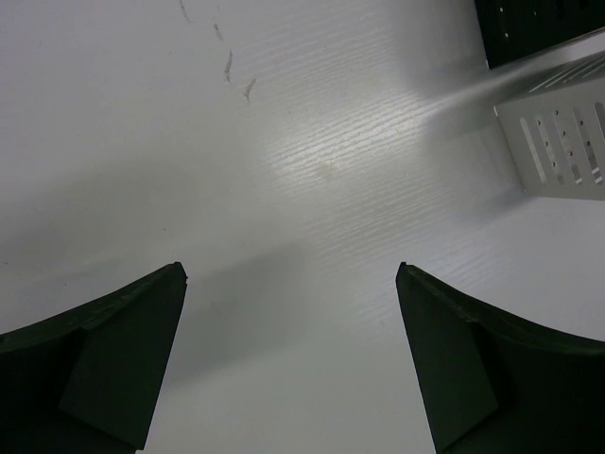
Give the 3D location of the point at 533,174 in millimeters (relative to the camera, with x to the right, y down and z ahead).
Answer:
(162, -38, 261)

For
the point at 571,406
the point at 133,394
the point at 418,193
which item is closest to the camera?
the point at 571,406

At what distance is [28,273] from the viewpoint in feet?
0.71

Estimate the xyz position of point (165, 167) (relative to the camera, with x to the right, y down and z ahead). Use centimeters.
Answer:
(-8.5, -3.6, 22.4)

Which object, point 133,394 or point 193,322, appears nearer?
point 133,394

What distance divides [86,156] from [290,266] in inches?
5.50

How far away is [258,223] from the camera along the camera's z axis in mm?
240

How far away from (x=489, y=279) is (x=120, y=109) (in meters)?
0.28

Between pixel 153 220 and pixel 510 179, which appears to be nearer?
pixel 153 220

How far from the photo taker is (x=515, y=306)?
0.29m

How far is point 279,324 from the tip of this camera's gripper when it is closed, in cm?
11.3

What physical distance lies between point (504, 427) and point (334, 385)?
20.6cm

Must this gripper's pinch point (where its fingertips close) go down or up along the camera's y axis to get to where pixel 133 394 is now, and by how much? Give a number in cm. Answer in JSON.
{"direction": "down", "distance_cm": 3.0}

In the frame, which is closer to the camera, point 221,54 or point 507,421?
point 507,421

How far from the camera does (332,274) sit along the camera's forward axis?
0.25 meters

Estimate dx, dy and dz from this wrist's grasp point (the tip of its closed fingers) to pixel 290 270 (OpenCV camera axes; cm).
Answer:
(-0.4, 1.0, 9.9)

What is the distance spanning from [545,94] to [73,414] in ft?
0.89

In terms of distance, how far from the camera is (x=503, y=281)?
0.931 feet

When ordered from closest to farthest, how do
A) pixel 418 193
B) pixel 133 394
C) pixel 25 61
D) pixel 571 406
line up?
1. pixel 571 406
2. pixel 133 394
3. pixel 25 61
4. pixel 418 193

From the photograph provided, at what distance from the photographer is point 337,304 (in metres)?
0.26

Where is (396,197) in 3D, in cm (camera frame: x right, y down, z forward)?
(6.3, -2.1, 25.7)

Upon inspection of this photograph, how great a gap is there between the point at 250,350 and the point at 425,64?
22.7 centimetres

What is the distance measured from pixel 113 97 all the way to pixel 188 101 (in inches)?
1.65

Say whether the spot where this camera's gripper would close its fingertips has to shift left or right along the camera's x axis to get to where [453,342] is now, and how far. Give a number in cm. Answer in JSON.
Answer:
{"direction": "right", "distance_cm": 4.5}

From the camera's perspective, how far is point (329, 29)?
0.768 ft

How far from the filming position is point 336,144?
244 millimetres

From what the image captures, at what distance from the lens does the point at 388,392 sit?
27.5cm
